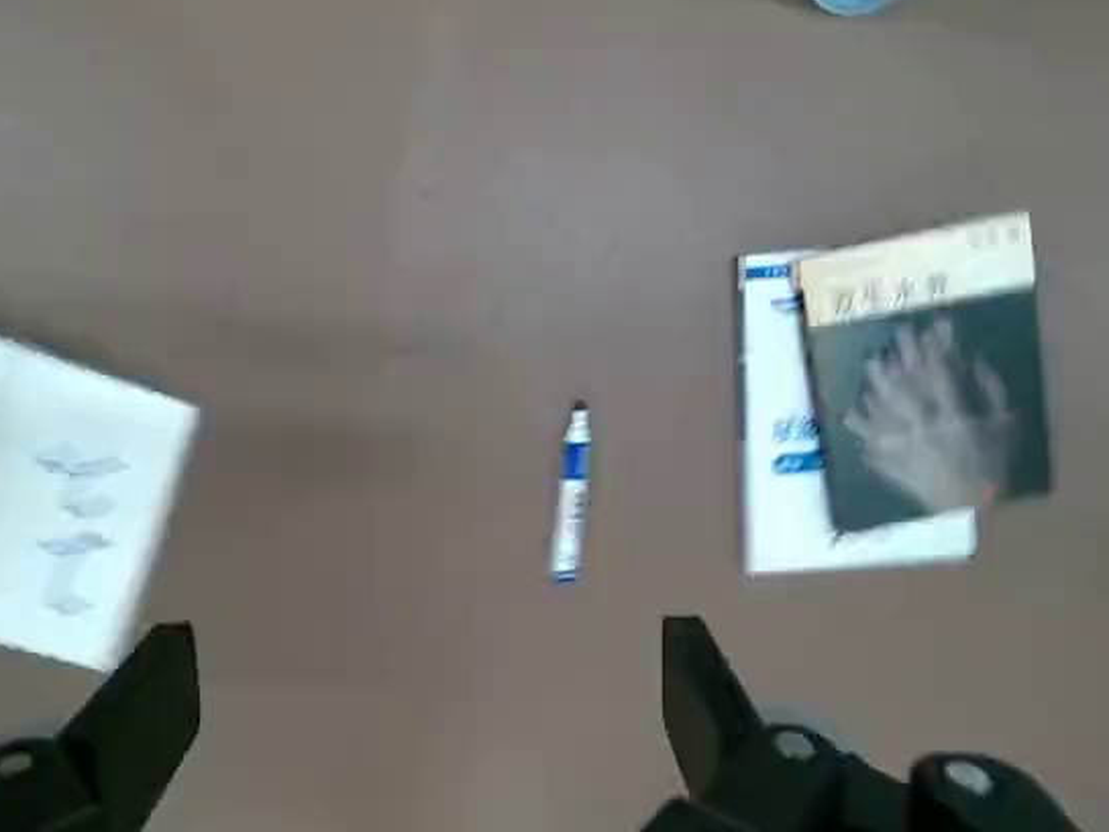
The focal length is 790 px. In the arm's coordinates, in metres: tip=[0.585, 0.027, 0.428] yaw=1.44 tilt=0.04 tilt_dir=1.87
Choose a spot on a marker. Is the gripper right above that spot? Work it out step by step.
Marker: pixel (573, 474)
Where the gripper would land: (447, 363)
Gap right in the image ≈ 0.092 m
Gap up in the image ≈ -0.082 m
Image right, in the arm's axes = (cos(yaw), sin(yaw)) = (cos(1.44), sin(1.44)) = (0.130, 0.991)
Image up, in the arm's axes = (-sin(yaw), cos(yaw)) = (-0.991, 0.130)
Move = gap right × image right + gap up × image up = 0.092 × (0.130, 0.991) + (-0.082) × (-0.991, 0.130) = (0.093, 0.081) m
New position = tip + move = (0.585, 0.027) + (0.093, 0.081) = (0.678, 0.108) m
Distance to move = √(0.093² + 0.081²) = 0.123 m
Lined up (within 0.02 m)? 0.123 ≥ 0.02, so no
